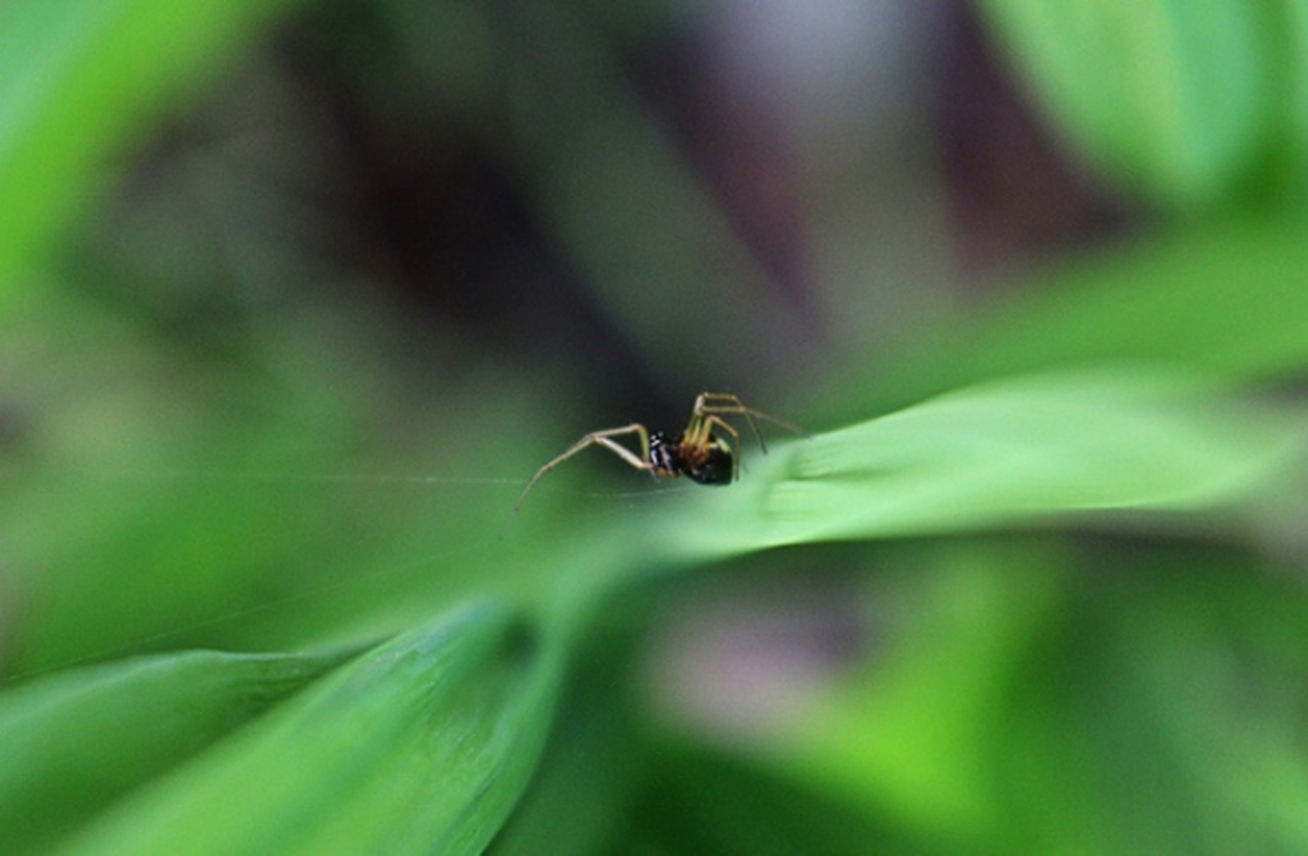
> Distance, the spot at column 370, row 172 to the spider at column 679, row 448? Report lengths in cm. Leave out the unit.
2.1
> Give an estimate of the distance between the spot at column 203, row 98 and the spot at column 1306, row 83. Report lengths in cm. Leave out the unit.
4.7
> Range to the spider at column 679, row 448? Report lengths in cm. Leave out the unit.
5.9
